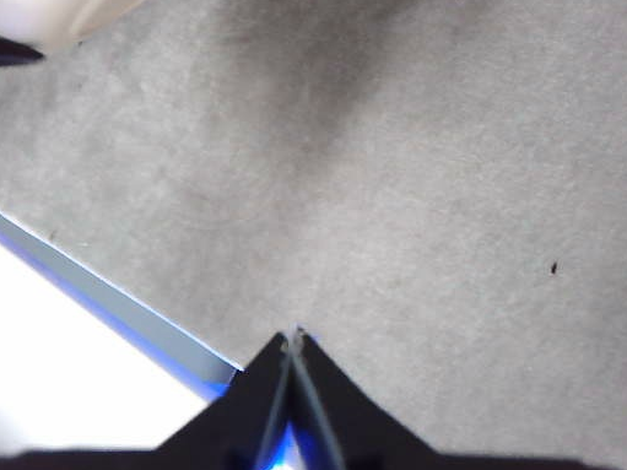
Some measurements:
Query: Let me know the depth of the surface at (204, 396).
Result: 13.7in, roughly.
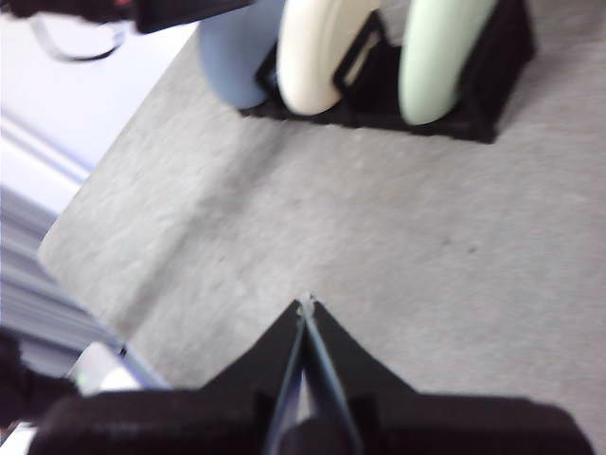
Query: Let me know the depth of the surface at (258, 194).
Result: 22.1in, roughly.
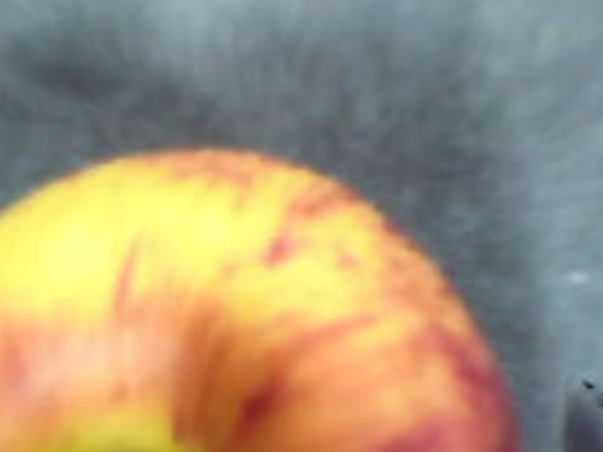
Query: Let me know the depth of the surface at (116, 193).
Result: 3.8in, roughly.
